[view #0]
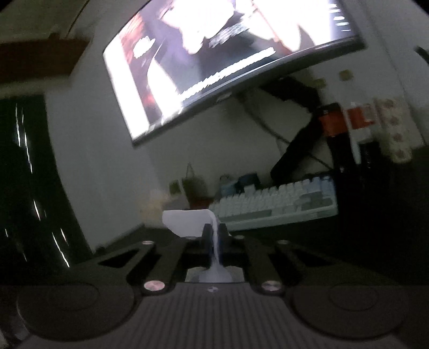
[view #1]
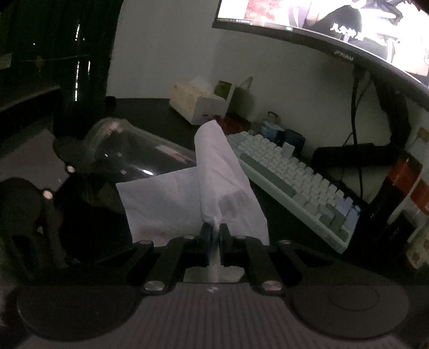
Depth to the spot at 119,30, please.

34.6 inches

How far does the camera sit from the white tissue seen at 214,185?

5.8 inches

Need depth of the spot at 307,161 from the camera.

19.9 inches

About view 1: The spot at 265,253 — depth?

3.0 inches

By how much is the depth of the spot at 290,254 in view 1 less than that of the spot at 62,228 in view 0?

37.1 inches

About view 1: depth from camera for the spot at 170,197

6.2 inches

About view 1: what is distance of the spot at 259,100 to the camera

24.8 inches

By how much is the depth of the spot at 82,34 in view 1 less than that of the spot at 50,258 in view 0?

5.5 inches

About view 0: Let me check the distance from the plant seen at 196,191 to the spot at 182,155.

6.0 inches

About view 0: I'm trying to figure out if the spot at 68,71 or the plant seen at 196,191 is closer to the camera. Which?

The plant seen at 196,191

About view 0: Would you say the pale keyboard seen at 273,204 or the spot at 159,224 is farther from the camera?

The spot at 159,224

